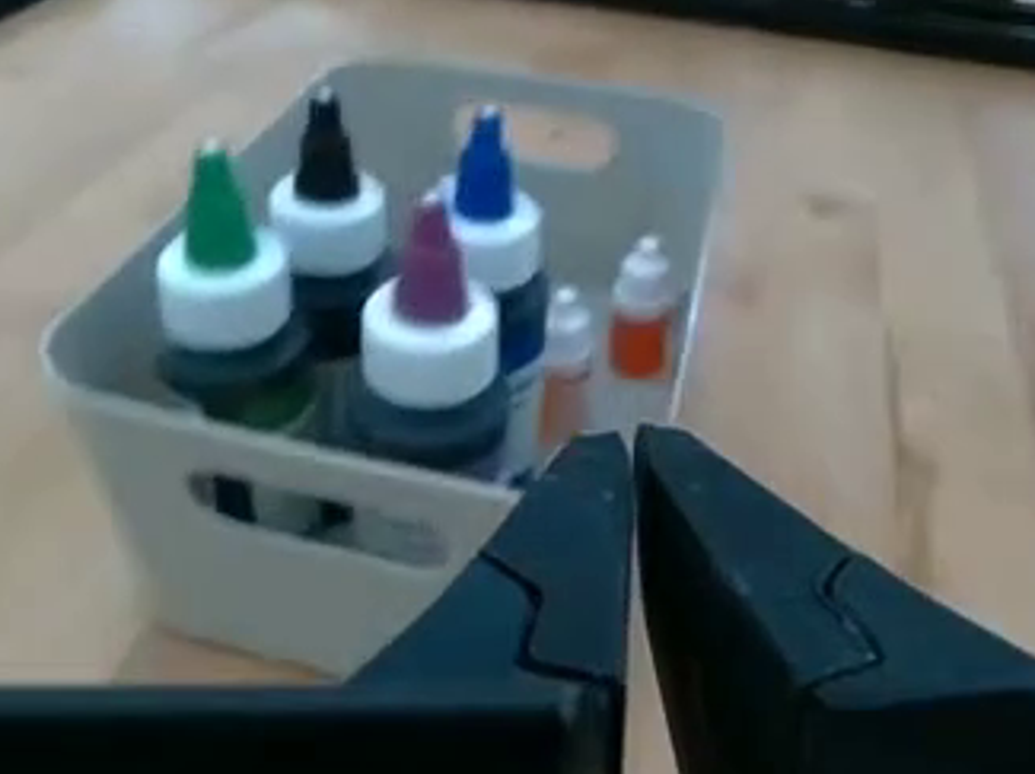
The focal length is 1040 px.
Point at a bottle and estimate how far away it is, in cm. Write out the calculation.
Pixel: (641, 297)
Edges: (635, 378), (648, 235)
Span in the image = sqrt((648 - 635)^2 + (378 - 235)^2) = 144 px
Physical span ≈ 4.9 cm
Distance = focal length * physical span / span in the image = 1040 * 4.9 / 144 = 35.4 cm
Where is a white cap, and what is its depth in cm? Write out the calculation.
Pixel: (224, 310)
Edges: (161, 293), (288, 288)
Span in the image = sqrt((288 - 161)^2 + (293 - 288)^2) = 127 px
Physical span ≈ 2.6 cm
Distance = focal length * physical span / span in the image = 1040 * 2.6 / 127 = 21.3 cm
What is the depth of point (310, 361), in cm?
23.3
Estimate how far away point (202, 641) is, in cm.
25.6
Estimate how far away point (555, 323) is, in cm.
30.1
